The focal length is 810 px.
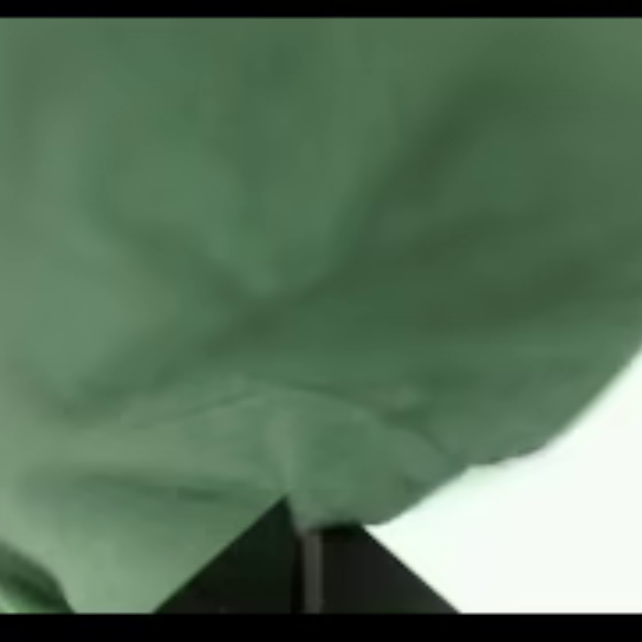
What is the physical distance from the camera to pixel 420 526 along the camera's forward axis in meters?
0.230

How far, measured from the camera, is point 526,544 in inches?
8.58

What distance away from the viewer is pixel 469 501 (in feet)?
0.725

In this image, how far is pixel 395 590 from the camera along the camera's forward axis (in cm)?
13.7

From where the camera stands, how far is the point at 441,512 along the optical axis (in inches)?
8.89

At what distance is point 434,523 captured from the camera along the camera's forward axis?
228 mm

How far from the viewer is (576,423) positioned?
0.202 meters

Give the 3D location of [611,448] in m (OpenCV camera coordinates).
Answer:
(0.071, 0.031, 0.199)

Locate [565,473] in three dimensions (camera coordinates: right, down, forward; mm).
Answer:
(62, 39, 207)

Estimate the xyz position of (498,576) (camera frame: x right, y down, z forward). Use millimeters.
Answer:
(49, 71, 225)

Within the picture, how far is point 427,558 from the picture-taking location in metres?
0.232

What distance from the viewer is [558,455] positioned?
20.6 centimetres
